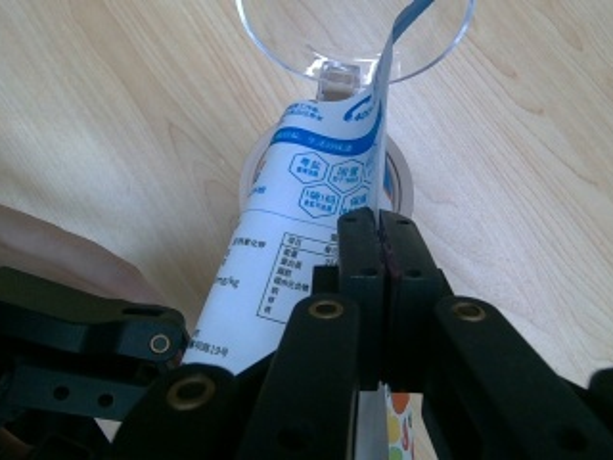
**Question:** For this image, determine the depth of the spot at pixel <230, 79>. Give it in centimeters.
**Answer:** about 28.8 cm

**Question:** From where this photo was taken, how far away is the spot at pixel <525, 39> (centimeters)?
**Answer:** about 29.3 cm

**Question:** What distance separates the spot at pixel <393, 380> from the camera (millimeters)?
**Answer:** about 82 mm

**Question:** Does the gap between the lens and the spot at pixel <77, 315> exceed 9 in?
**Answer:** no

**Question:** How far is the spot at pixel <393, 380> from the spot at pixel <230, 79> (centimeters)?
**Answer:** about 25.4 cm

